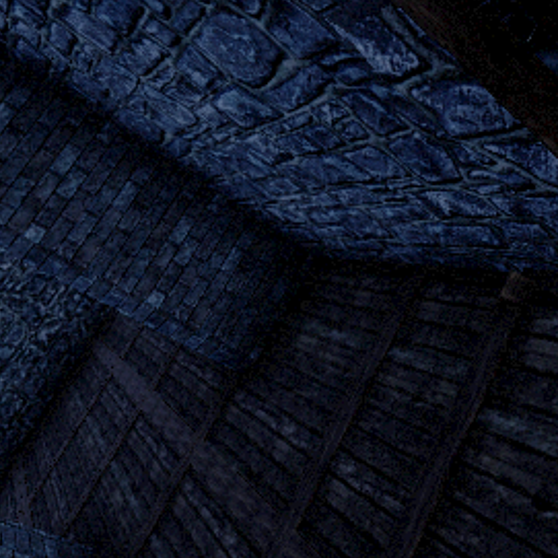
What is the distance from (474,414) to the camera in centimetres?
419

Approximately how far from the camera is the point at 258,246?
8908mm

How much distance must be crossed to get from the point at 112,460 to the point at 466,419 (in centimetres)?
857

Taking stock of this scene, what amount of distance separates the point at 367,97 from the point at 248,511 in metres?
4.79

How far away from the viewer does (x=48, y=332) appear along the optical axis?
1806 centimetres

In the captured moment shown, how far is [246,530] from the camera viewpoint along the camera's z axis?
277 inches

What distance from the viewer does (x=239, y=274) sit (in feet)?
29.0

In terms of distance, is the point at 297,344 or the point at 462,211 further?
the point at 297,344

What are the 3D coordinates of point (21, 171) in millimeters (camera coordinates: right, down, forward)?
(-2701, -1220, 7887)

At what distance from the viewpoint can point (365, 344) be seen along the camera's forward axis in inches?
272

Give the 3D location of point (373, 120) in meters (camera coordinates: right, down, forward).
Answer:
(0.62, -1.02, 4.10)

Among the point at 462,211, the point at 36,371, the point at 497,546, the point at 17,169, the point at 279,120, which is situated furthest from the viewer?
the point at 36,371

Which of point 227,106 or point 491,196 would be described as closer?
point 491,196

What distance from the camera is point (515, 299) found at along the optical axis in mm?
4244

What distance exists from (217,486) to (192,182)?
3.61m

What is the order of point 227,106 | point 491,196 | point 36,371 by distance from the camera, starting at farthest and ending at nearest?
point 36,371 → point 227,106 → point 491,196

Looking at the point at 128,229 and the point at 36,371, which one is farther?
the point at 36,371

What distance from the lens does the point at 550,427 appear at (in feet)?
11.9

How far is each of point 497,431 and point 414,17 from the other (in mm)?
2783

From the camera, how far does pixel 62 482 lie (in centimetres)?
1329

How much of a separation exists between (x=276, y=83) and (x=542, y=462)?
290 cm

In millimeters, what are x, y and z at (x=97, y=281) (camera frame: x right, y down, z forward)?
(-1989, -25, 8295)

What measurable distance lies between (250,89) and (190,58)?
1.60 feet
